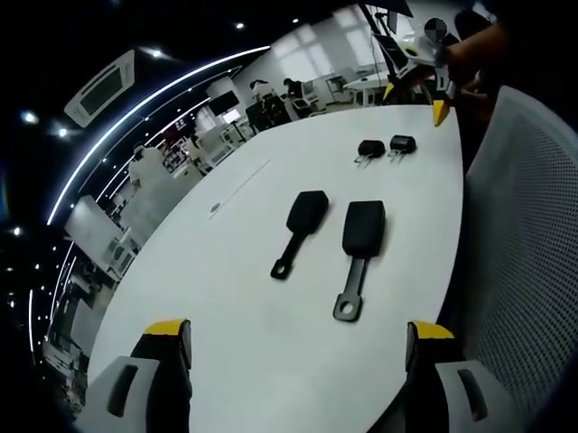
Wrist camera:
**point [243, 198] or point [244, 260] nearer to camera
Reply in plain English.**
Point [244, 260].

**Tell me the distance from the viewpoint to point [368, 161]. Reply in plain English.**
About 36.8 centimeters.

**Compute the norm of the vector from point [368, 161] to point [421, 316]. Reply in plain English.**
About 32.0 centimeters apart.

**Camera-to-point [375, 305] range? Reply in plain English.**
18.5 centimeters.

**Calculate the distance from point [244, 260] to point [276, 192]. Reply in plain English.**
It's about 18.6 centimeters.

